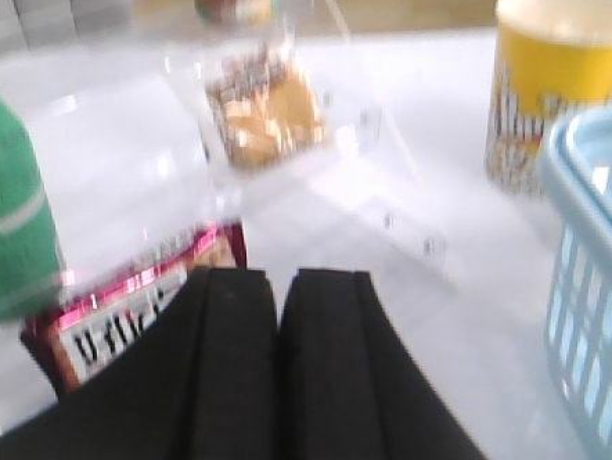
Between the dark packet near (130, 305) and the point at (407, 64), what's the distance?
A. 87 inches
B. 23 inches
C. 44 inches

B

Give the depth of the dark packet near (130, 305) relative to the camera.
A. 5 inches
B. 16 inches
C. 29 inches
D. 8 inches

B

Camera-to-point at (477, 409) range?
A. 19 inches
B. 11 inches

A

What's the range from the camera to the point at (429, 413)?
A. 1 inch
B. 3 inches
C. 2 inches

B

